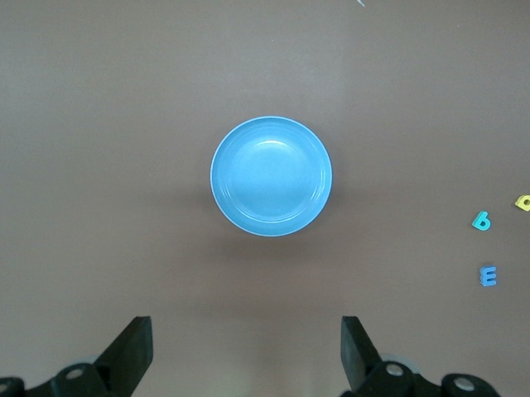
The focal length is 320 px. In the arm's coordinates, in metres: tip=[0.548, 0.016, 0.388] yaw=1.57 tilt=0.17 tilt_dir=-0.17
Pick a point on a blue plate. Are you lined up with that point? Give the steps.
Blue plate: at (271, 165)
Going straight down, the gripper lands at: (267, 180)
Offset right in the image ≈ 0.007 m
Offset up in the image ≈ 0.024 m
Image right, in the arm's axes = (cos(yaw), sin(yaw)) = (cos(1.57), sin(1.57)) = (0.001, 1.000)
Image up, in the arm's axes = (-sin(yaw), cos(yaw)) = (-1.000, 0.001)
Move = offset right × image right + offset up × image up = 0.007 × (0.001, 1.000) + 0.024 × (-1.000, 0.001) = (-0.024, 0.007) m
Goal = tip + move = (0.548, 0.016) + (-0.024, 0.007) = (0.524, 0.023) m
Distance to move = √((-0.024)² + 0.007²) = 0.025 m
Lined up (within 0.02 m)? 0.025 ≥ 0.02, so no
